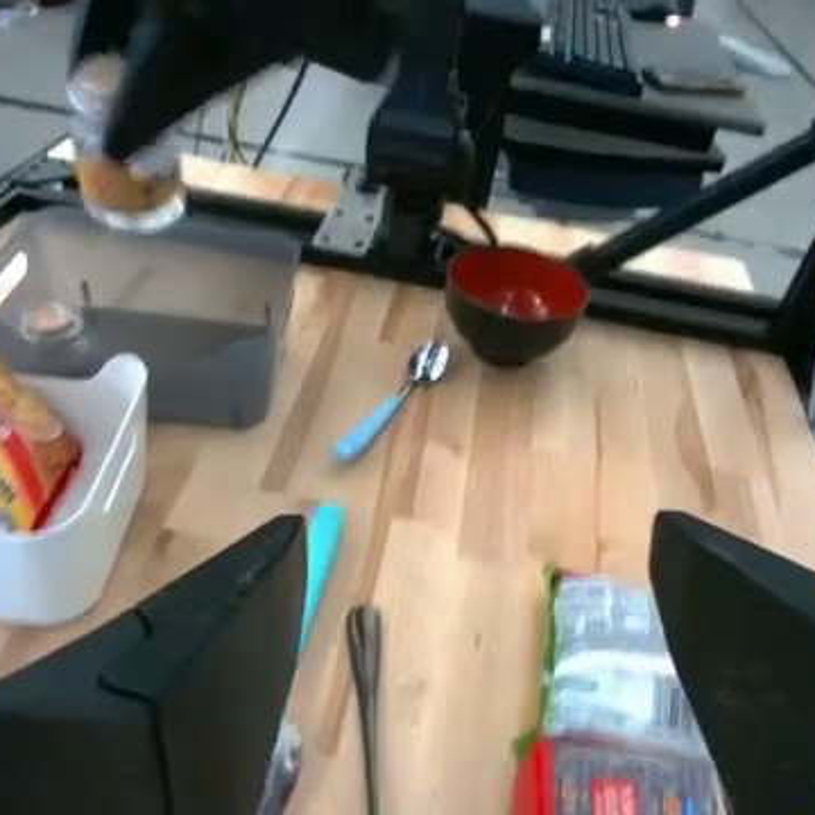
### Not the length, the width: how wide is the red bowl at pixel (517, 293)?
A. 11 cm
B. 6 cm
A. 11 cm

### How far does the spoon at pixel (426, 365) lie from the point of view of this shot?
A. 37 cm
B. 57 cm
B. 57 cm

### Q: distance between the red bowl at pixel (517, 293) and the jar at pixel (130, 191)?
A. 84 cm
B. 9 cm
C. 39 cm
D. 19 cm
C. 39 cm

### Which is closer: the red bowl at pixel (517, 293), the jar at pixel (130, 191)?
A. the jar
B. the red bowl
A. the jar

